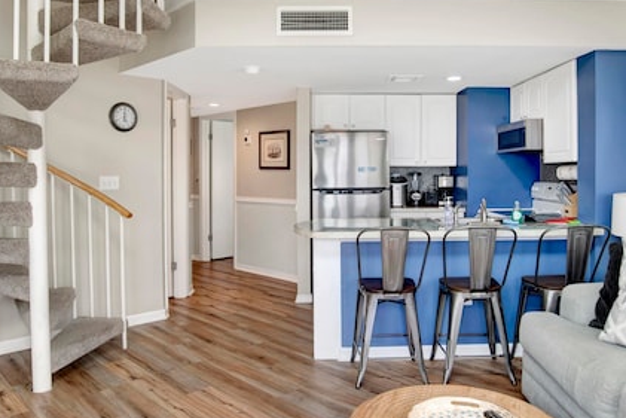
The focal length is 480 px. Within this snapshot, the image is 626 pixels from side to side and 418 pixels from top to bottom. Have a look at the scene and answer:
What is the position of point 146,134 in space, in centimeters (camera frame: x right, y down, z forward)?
(-142, -64, 409)

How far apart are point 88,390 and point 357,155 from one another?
9.77 ft

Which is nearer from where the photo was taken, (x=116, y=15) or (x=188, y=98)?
(x=116, y=15)

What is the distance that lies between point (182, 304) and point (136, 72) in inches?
87.4

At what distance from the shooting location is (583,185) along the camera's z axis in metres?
3.41

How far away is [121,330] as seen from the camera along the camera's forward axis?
345 cm

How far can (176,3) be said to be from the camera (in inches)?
122

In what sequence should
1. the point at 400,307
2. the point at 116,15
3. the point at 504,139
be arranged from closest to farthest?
the point at 116,15 < the point at 400,307 < the point at 504,139

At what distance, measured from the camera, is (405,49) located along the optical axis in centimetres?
313

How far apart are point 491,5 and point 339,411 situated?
2.59 m

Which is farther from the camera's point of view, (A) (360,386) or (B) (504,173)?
(B) (504,173)

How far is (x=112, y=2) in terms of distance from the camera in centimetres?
278

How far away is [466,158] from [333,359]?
8.25 feet

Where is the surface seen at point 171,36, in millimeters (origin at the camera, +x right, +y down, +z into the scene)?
(-953, -1168, 3192)

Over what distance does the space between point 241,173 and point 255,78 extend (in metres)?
2.23

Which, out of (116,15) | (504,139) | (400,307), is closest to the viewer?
(116,15)

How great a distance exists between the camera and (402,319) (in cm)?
335

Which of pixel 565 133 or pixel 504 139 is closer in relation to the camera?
pixel 565 133

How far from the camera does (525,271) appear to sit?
133 inches

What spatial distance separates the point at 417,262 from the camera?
3373 mm

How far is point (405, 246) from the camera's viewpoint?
2830mm

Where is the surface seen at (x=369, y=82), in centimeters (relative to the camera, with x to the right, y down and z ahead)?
(52, -116, 433)

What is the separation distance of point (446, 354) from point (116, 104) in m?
3.10
